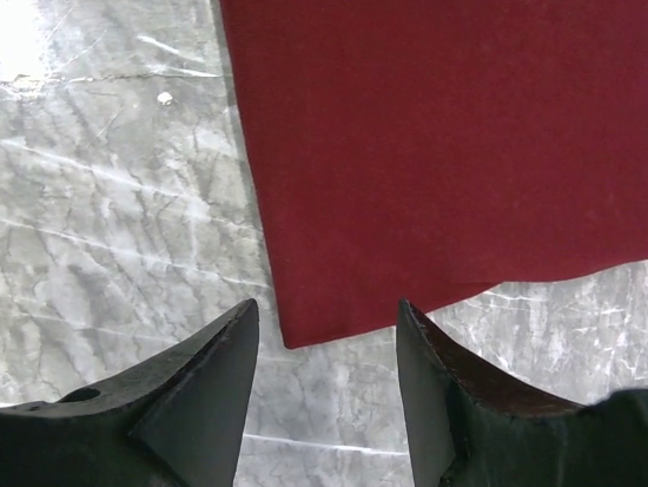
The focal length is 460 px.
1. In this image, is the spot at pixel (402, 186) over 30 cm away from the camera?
No
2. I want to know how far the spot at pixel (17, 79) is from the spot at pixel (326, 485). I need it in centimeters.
23.0
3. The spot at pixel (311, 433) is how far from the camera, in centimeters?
23.3
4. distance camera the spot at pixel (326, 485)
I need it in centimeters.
24.2
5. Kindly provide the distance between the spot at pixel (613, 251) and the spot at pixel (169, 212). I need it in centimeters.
22.9
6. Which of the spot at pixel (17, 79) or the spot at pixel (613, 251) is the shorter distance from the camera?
spot at pixel (17, 79)
